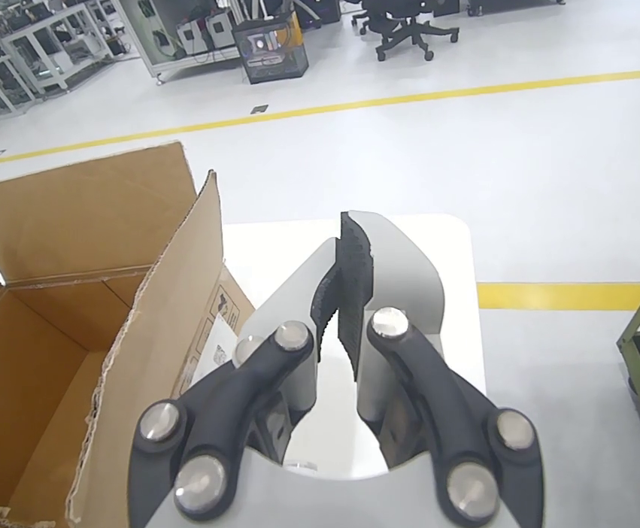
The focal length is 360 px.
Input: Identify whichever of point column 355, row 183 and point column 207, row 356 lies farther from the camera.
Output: point column 355, row 183
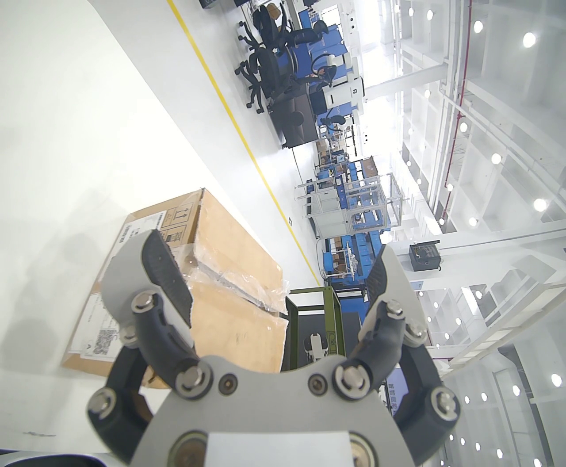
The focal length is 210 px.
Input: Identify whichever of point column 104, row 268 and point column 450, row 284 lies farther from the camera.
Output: point column 450, row 284
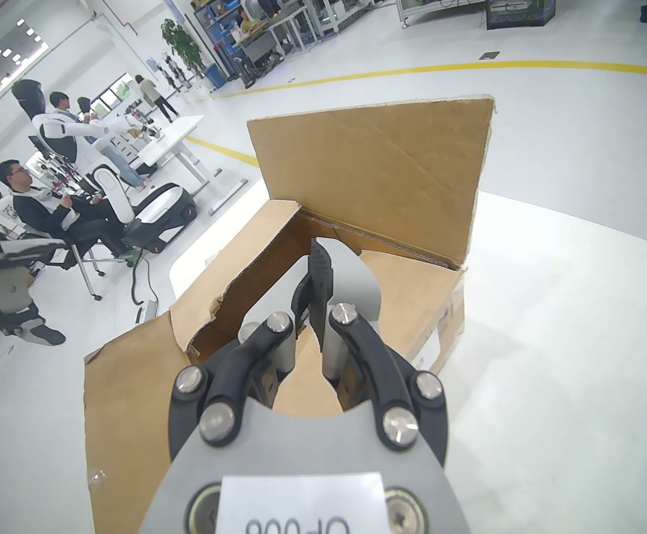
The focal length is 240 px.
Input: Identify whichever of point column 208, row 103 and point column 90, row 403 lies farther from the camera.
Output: point column 208, row 103
